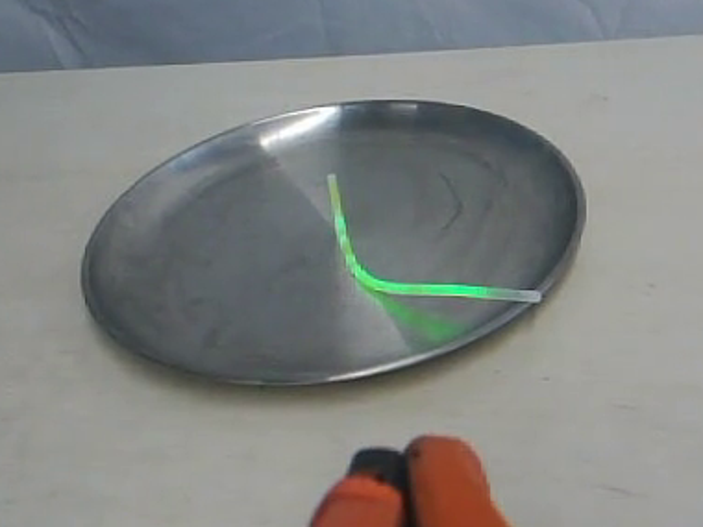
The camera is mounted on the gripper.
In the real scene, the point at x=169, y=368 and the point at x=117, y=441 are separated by 4.1 centimetres, point to point.
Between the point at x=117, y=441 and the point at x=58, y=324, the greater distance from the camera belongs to the point at x=58, y=324.
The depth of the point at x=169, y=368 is 40.9 centimetres.
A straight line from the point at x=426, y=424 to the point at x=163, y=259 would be 18.8 centimetres long.
